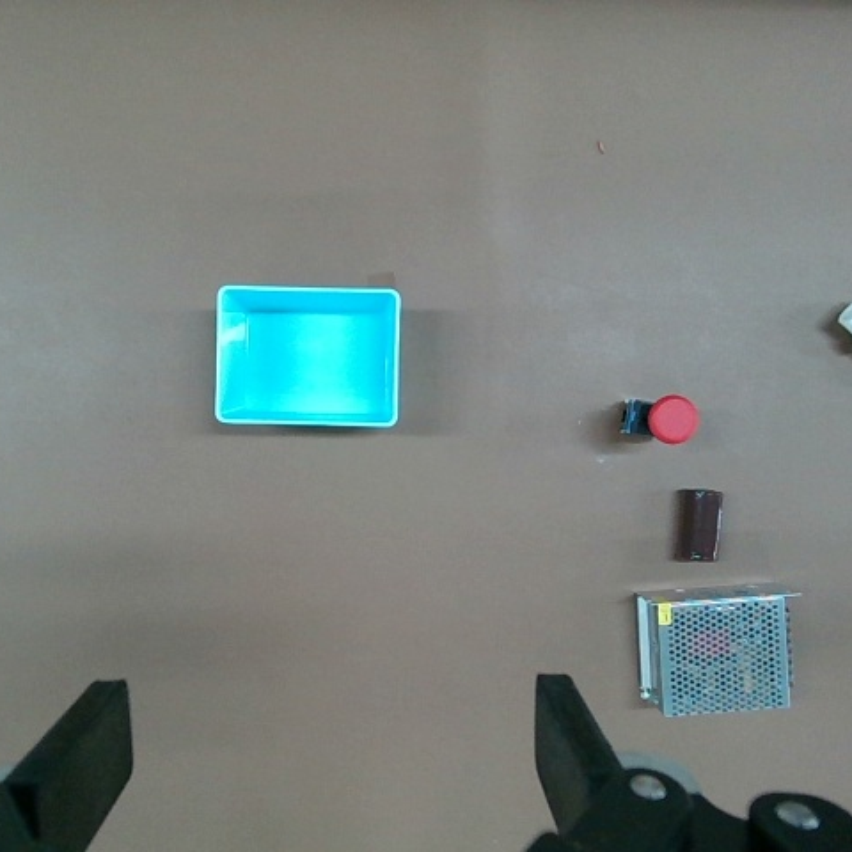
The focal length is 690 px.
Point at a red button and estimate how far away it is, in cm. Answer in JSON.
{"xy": [671, 418], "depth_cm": 52.8}
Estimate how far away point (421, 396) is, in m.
0.607
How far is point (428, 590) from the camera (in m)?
0.611
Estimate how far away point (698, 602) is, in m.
0.585
